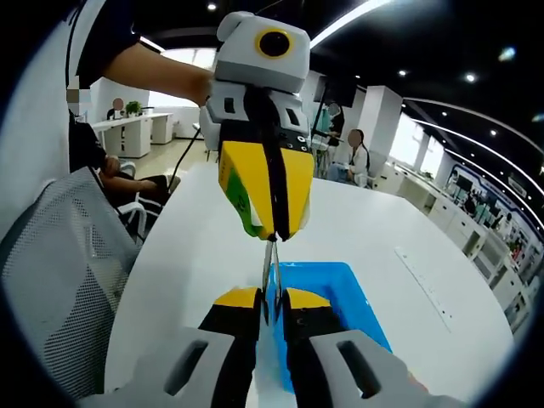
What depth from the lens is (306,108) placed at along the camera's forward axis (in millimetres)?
3778

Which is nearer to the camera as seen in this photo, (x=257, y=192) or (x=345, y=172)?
(x=257, y=192)

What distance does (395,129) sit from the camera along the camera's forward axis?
10.758 ft

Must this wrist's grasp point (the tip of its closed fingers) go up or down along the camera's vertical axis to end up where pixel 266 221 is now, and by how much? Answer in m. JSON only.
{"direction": "up", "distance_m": 0.055}

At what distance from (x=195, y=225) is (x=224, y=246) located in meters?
0.078

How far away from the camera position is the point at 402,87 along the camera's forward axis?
8.132ft

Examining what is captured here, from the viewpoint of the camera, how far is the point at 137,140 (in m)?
2.307

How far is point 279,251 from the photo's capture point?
0.320m

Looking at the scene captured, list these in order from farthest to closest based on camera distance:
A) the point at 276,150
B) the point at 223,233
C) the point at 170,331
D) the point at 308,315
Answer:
the point at 223,233 > the point at 170,331 > the point at 276,150 > the point at 308,315

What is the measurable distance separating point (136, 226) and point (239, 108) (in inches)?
30.51

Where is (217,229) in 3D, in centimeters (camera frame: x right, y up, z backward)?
(-10.9, -4.3, -33.2)

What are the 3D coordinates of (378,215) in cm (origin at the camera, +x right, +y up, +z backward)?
(38.3, -2.9, -57.6)

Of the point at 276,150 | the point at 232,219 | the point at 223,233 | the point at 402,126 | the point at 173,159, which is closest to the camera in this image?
the point at 276,150

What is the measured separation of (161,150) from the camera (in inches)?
115.90

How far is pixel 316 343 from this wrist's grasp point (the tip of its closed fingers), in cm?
7.6

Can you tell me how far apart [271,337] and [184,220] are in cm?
26.9

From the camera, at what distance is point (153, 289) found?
18.5 centimetres

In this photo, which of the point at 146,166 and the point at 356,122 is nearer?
the point at 146,166

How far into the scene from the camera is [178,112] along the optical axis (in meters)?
3.463

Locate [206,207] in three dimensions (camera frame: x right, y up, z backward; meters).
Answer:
(-0.153, -0.001, -0.387)

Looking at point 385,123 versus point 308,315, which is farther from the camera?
point 385,123

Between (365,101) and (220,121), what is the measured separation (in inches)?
187.05

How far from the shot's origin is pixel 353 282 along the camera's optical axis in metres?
0.219

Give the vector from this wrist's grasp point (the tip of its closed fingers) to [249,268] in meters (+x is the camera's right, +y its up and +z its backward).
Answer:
(-0.042, -0.034, -0.145)

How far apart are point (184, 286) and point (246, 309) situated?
0.591 ft

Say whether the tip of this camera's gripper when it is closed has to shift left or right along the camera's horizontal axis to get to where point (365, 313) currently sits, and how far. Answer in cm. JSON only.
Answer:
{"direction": "right", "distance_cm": 11.4}

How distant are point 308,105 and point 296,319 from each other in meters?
4.524
